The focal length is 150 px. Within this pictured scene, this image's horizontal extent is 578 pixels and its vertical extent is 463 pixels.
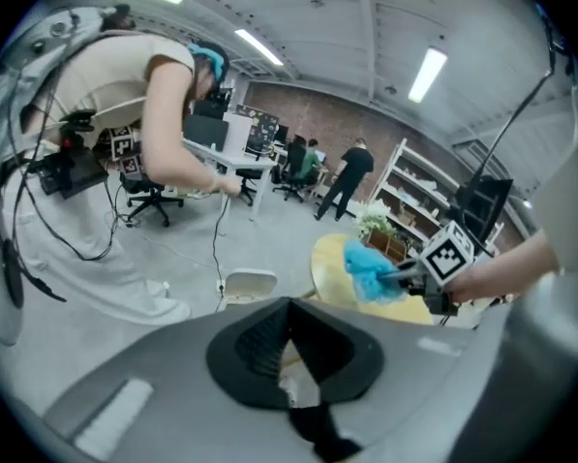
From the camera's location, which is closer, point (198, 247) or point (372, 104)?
point (198, 247)

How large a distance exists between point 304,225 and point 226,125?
1.67 meters

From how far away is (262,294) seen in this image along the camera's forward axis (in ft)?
1.99

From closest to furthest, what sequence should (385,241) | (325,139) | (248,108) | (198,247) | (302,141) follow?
(385,241), (248,108), (198,247), (302,141), (325,139)

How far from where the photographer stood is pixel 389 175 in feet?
9.01

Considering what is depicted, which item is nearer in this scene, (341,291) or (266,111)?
(341,291)

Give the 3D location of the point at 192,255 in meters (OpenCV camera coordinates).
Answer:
(-0.802, 0.204, 1.073)

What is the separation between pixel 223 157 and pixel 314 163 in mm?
1927

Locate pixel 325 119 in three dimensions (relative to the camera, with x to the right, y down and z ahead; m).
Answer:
(0.914, -2.725, 2.958)

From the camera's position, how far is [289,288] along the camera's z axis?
1.22 meters

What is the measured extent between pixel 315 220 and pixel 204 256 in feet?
6.12

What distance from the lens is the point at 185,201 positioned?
1.56m

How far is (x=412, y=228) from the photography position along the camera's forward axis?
2.55 metres

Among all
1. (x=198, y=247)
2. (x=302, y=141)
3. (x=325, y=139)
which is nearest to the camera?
(x=198, y=247)

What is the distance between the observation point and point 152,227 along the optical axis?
107.7 centimetres

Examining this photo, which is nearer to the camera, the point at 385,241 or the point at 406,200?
the point at 385,241

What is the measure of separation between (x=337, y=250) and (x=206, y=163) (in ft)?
6.79

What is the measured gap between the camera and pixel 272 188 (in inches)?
117.61

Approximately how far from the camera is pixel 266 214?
6.733ft

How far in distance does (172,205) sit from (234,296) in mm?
1504

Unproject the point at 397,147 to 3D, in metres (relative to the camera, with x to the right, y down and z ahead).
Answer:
(2.431, -1.839, 2.524)

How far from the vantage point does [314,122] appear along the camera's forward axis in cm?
308.8

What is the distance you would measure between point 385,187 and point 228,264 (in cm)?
300.0
